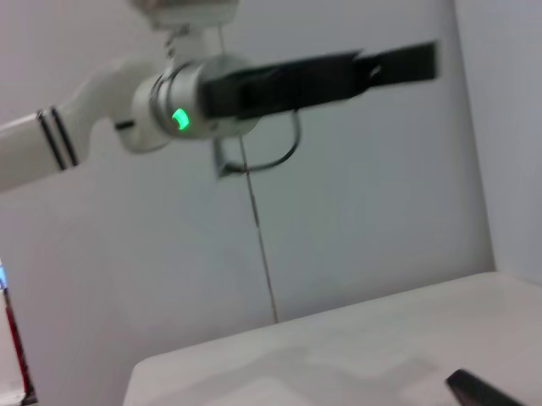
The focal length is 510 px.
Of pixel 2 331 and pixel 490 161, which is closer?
pixel 490 161

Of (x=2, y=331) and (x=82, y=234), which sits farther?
(x=2, y=331)

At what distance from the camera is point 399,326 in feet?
2.318

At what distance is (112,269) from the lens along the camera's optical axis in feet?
2.546

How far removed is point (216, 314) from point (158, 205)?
192 millimetres

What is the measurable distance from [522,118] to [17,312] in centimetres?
77.8

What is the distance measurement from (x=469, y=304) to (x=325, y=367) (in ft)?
0.827

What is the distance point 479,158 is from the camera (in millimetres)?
818

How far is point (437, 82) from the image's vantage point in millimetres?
808

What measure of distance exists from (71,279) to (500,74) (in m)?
0.692

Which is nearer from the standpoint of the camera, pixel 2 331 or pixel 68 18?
pixel 68 18

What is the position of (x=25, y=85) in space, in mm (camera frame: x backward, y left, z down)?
(-723, 350, -167)

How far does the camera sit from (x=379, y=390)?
1.816 feet

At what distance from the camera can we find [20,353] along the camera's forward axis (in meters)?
1.916

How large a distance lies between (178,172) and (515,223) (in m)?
0.511

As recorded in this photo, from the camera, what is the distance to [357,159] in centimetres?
80.6

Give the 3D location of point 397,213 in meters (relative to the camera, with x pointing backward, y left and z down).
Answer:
(-0.826, -0.195, 0.014)

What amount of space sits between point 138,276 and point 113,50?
0.332 metres

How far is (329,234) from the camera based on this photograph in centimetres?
81.3

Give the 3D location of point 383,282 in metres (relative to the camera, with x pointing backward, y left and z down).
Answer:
(-0.836, -0.174, 0.127)

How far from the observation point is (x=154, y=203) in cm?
77.1
